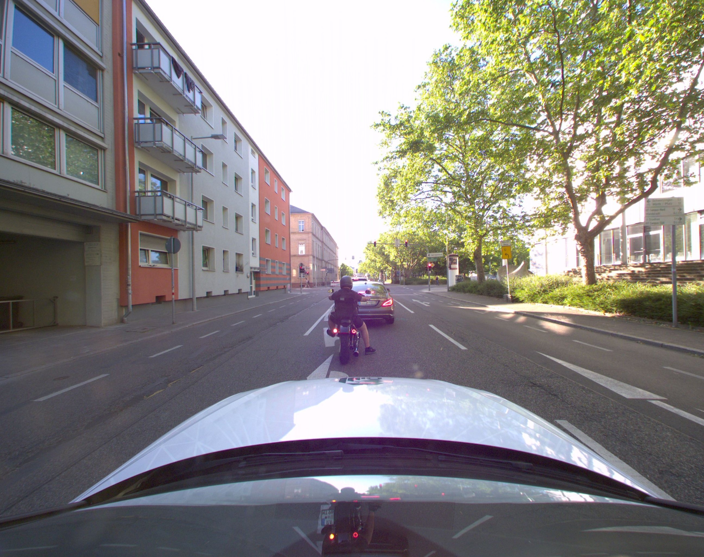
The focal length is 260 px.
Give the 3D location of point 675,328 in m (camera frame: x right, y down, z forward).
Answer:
(8.40, 1.34, 6.94)

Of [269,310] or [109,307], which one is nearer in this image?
[109,307]

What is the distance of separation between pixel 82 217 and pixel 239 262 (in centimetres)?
1086

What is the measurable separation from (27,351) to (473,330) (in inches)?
435

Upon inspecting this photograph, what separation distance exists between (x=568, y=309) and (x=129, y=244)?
56.3ft

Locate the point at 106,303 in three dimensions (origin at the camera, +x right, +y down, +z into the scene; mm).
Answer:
(-8549, 904, 9002)

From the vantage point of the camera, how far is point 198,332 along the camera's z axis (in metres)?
8.34

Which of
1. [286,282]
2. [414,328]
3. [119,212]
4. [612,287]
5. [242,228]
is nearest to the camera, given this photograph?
[414,328]

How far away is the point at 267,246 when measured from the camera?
2413cm

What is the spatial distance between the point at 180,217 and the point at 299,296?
15.9m

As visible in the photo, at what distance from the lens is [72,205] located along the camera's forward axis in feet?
23.5

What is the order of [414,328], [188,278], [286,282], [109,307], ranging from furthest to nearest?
[286,282] > [188,278] > [109,307] > [414,328]

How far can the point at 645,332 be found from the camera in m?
6.81

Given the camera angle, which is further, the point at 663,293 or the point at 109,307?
the point at 109,307

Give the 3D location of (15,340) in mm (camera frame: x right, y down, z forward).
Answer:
(-8950, 1636, 6907)

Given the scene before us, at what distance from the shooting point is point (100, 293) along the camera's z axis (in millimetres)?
8869

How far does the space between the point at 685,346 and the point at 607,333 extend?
1.69 m

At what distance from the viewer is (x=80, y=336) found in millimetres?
7545

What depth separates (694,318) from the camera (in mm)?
6994

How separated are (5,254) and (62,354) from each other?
681cm

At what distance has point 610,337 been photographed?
22.3 ft

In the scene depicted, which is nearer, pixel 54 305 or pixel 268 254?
pixel 54 305

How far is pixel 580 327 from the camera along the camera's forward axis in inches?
319
